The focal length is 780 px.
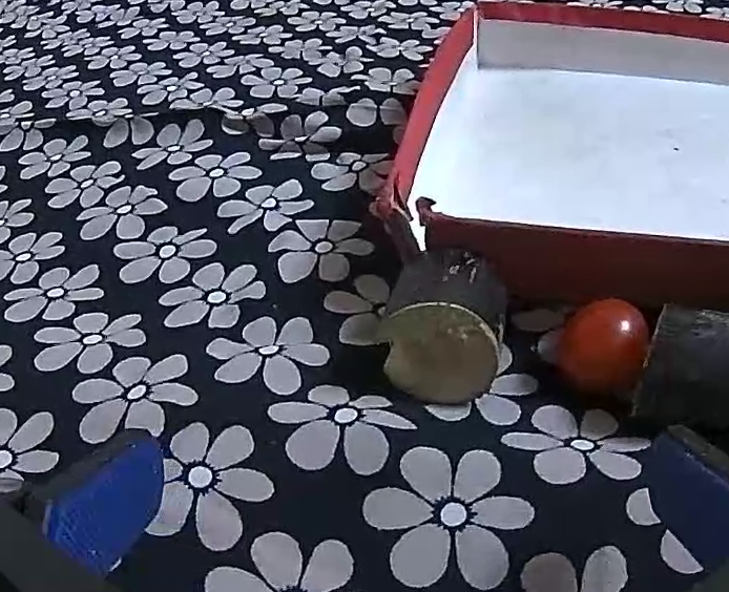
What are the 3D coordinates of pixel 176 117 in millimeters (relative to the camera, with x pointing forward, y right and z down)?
(370, -92, -86)

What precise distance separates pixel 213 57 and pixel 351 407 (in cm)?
31.1

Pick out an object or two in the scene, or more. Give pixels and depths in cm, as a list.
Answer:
- red tomato (604, 343): 20.8 cm

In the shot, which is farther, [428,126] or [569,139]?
[569,139]

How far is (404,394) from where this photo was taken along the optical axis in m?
0.223

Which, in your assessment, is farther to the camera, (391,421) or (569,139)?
(569,139)

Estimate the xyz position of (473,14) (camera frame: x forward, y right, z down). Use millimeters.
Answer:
(367, 53, -138)

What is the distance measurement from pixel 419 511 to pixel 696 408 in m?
0.076

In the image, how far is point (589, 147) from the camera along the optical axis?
1.064ft

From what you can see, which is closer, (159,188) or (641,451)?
(641,451)

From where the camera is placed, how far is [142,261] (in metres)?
0.283

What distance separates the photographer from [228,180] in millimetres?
324

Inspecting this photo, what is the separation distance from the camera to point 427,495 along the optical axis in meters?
0.185

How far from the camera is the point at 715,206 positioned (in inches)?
11.31

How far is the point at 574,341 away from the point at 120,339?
14.0cm

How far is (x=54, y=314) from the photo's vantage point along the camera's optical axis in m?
0.257

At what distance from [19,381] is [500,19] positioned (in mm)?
281

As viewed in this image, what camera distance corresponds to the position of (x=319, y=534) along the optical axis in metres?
0.179
